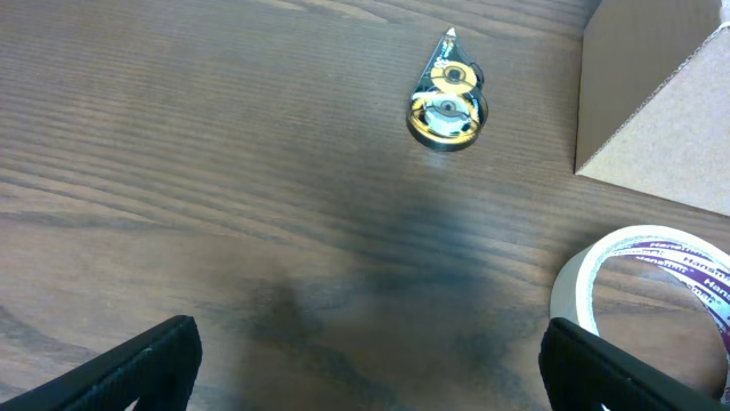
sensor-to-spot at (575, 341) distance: 0.081 metres.
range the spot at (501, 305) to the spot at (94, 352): 0.186 metres.
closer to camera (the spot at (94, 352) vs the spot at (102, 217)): The spot at (94, 352).
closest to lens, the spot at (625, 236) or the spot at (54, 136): The spot at (625, 236).
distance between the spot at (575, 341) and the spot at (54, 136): 0.271 metres.
